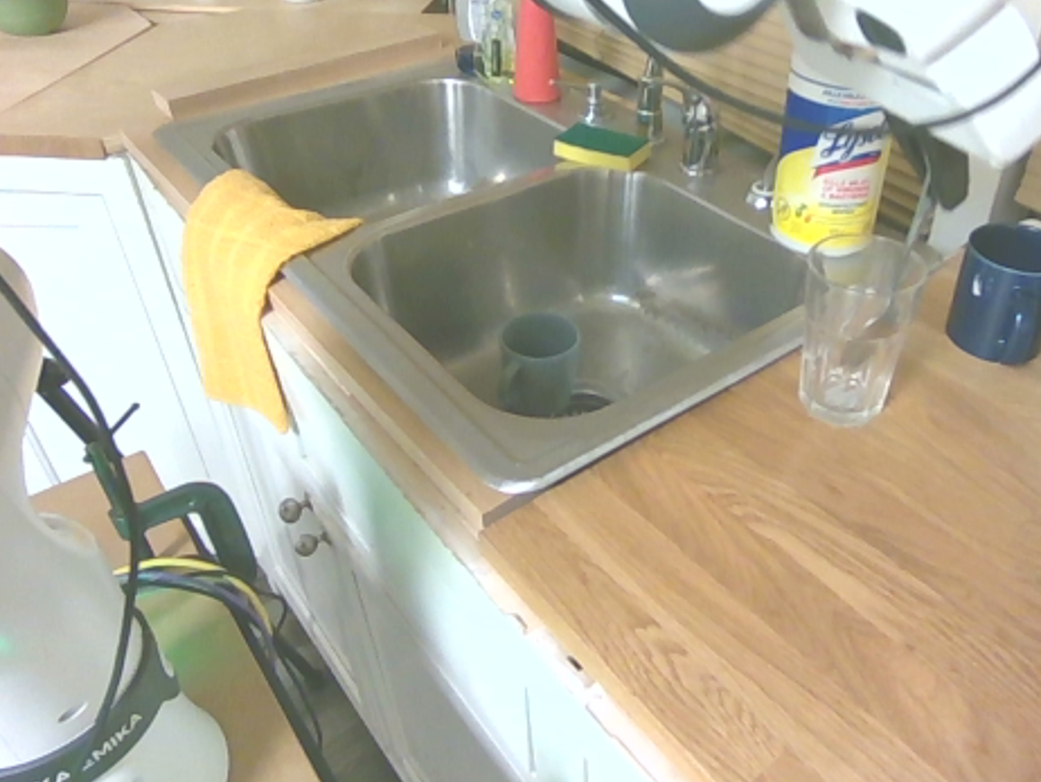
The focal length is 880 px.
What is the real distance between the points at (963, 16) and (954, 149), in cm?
15.0
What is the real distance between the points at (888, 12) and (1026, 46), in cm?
6.8
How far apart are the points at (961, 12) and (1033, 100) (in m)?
0.064
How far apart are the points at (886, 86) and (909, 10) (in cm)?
9.8
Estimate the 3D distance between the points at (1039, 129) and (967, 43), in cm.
6.4
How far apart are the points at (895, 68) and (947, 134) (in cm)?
4.6
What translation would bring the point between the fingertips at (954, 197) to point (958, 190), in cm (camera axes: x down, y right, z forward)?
-0.2, -0.3, -1.5
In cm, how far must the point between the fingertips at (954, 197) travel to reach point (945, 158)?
5.1
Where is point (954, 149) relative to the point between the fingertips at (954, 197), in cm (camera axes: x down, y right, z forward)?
-2.2, -1.8, -4.4
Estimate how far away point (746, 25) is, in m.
0.400
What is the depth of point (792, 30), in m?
0.580
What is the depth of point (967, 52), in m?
0.421
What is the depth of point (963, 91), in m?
0.424
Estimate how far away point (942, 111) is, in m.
0.469
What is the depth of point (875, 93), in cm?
53.1
